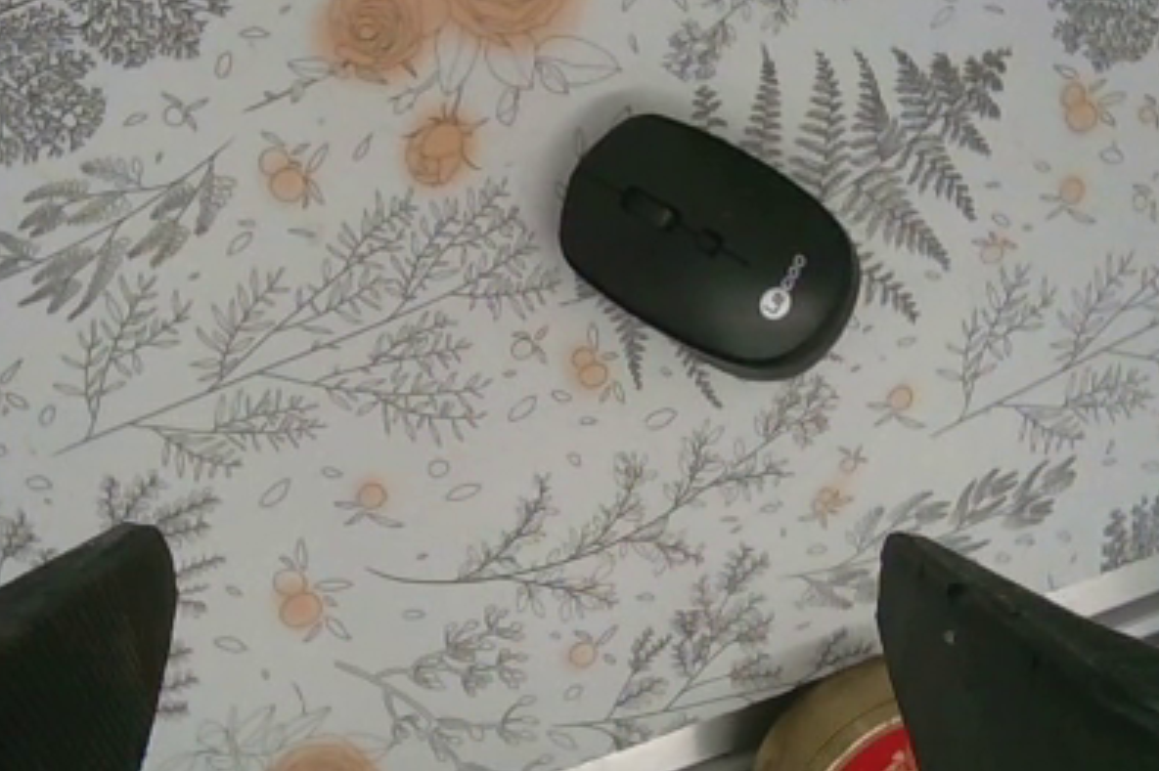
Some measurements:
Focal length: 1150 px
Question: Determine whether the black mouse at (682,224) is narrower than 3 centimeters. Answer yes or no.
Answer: no

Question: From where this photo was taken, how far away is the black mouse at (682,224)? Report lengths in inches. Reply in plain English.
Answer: From where the picture was taken, the black mouse at (682,224) is about 13.0 inches away.

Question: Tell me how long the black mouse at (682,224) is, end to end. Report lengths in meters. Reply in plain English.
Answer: Along its longest axis, the black mouse at (682,224) measures 0.093 meters.

